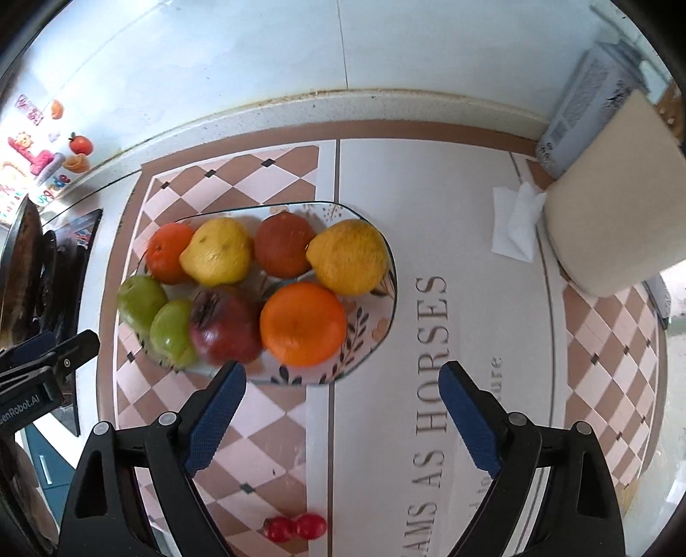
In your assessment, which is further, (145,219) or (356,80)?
(145,219)

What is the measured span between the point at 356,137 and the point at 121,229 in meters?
0.368

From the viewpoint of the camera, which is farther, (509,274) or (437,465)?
(509,274)

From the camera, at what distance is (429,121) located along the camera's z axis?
0.283 metres

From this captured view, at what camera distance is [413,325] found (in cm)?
22.8

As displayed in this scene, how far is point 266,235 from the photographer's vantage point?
0.198 m

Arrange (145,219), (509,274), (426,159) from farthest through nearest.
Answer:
(145,219), (426,159), (509,274)

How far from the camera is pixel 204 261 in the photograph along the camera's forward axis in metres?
0.189

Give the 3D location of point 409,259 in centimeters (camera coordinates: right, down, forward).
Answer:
(6.4, -3.0, 24.3)

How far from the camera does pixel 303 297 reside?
185mm

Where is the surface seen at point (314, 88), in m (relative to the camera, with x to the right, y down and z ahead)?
(-0.033, -0.246, 0.252)

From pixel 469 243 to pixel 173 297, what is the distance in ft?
1.039

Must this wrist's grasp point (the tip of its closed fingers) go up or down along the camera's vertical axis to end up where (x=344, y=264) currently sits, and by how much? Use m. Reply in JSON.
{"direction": "up", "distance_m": 0.055}

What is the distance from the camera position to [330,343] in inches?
7.28

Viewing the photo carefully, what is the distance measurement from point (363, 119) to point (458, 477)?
1.383ft

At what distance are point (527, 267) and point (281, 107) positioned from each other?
0.341m

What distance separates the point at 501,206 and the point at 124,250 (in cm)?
48.5

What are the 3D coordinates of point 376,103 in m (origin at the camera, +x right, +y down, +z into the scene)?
(0.043, -0.230, 0.264)

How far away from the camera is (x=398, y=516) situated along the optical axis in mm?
183

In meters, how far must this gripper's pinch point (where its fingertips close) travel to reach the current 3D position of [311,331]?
0.055

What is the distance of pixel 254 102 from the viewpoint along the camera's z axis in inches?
10.38

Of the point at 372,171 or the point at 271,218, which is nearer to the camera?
the point at 271,218

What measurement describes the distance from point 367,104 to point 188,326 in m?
0.312

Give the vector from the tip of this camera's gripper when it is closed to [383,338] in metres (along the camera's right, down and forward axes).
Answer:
(0.031, 0.000, 0.069)

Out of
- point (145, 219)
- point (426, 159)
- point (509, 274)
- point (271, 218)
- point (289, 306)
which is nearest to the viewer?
point (289, 306)

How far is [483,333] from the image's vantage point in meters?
0.220

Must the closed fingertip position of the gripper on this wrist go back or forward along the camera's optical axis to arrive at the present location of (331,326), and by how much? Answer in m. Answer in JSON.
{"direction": "forward", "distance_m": 0.055}
